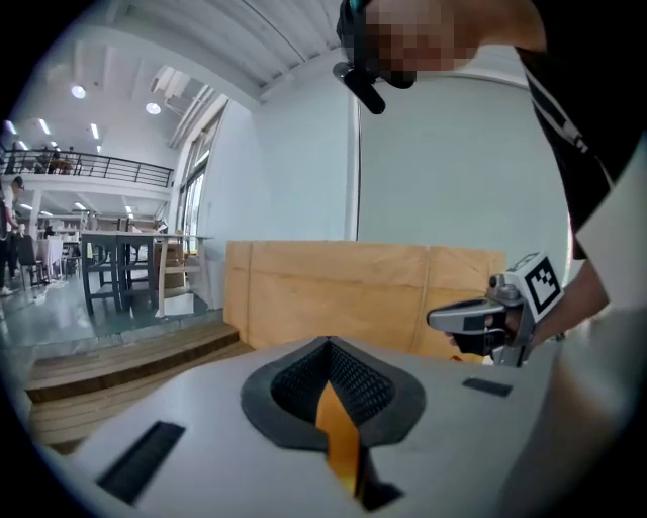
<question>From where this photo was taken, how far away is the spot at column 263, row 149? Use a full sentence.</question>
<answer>The depth of the spot at column 263, row 149 is 124.8 cm.</answer>
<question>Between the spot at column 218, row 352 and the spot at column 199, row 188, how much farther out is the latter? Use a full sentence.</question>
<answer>Seen from the camera, the spot at column 199, row 188 lies further off than the spot at column 218, row 352 by about 198.8 cm.</answer>
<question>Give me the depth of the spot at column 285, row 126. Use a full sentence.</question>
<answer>The picture puts the spot at column 285, row 126 at a depth of 111.4 cm.</answer>
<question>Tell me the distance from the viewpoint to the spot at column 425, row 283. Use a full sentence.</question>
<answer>As far as I can tell, the spot at column 425, row 283 is 65.3 cm from the camera.</answer>
